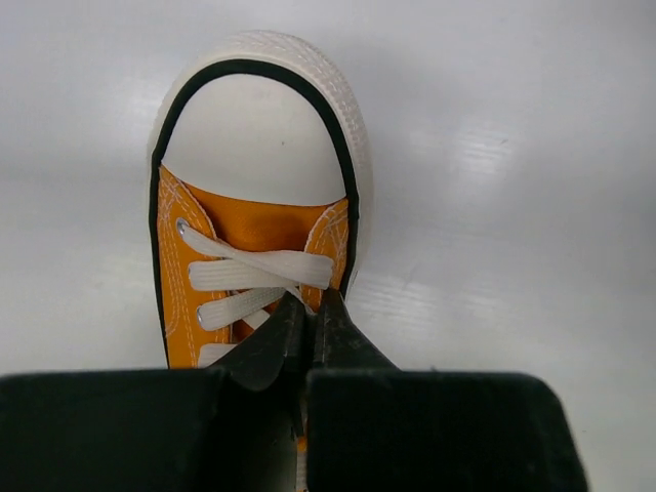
As for the point at (478, 18) and the orange sneaker located at (257, 154), the farther away is the point at (478, 18).
Looking through the camera, the point at (60, 274) is about 9 in away.
The range from the camera to the point at (201, 131) is 5 in.
Of the two, the point at (374, 175) and the point at (298, 176), the farther is the point at (374, 175).
The point at (134, 189) has a depth from the camera of 9 in.
The actual distance between the point at (134, 189) and the point at (201, 131) is close to 5 in.
